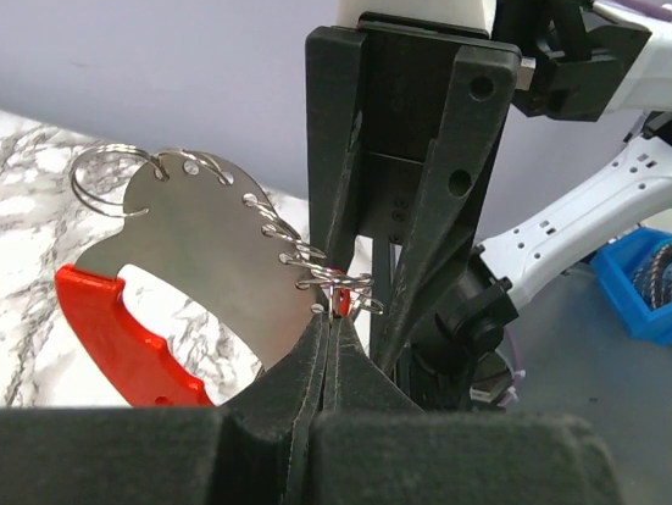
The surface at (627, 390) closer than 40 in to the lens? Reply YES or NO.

YES

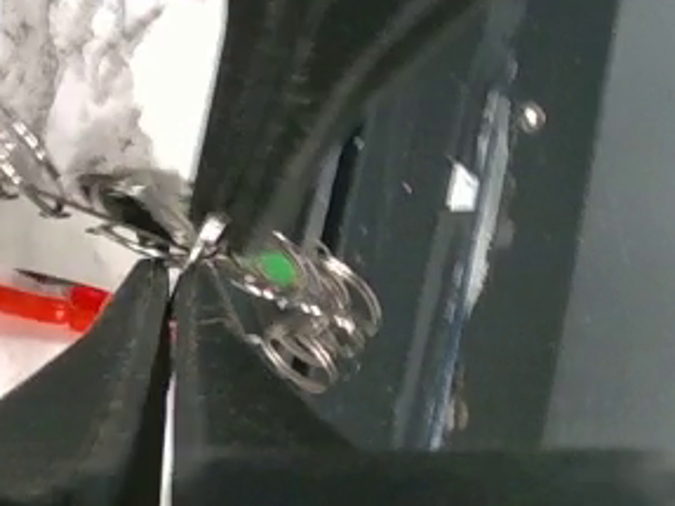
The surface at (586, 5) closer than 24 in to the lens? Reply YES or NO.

YES

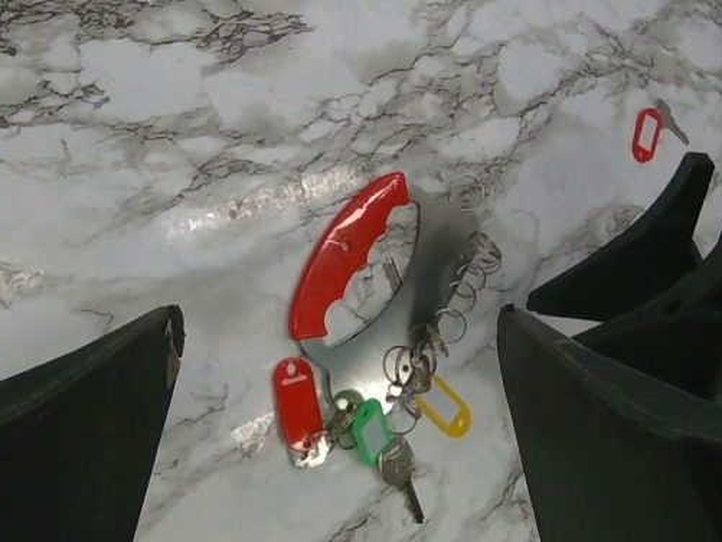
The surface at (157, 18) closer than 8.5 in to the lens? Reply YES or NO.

NO

